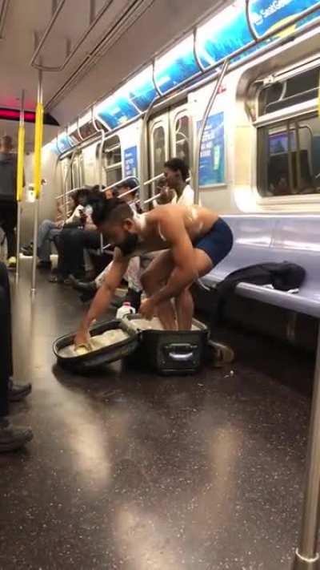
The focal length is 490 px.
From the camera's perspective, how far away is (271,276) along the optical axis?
9.94 feet

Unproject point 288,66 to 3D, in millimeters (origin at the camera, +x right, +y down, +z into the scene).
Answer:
(950, -1611, 3643)

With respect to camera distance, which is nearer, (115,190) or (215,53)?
(215,53)

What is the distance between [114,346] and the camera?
8.80 feet

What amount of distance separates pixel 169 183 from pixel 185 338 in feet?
6.14

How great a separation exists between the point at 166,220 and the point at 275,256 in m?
1.05

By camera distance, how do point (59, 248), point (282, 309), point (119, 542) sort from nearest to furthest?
point (119, 542) < point (282, 309) < point (59, 248)

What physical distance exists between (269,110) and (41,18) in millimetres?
2039

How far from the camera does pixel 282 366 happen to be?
2994 mm

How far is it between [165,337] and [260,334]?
133 cm

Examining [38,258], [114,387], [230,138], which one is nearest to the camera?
[114,387]

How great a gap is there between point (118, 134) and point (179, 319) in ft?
15.7

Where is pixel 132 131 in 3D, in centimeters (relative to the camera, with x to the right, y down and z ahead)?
(-38, -208, 670)

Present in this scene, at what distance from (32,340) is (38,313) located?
3.18 ft

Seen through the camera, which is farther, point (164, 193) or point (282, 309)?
point (164, 193)

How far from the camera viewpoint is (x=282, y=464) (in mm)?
1766

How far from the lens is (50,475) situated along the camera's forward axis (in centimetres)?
167

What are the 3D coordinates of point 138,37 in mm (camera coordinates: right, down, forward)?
(-186, -2164, 4309)

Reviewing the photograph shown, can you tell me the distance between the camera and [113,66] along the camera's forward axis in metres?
5.21

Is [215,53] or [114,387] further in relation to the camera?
[215,53]

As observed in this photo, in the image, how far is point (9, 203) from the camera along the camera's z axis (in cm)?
741

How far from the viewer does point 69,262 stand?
21.9 ft

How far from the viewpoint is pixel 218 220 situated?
10.3 feet
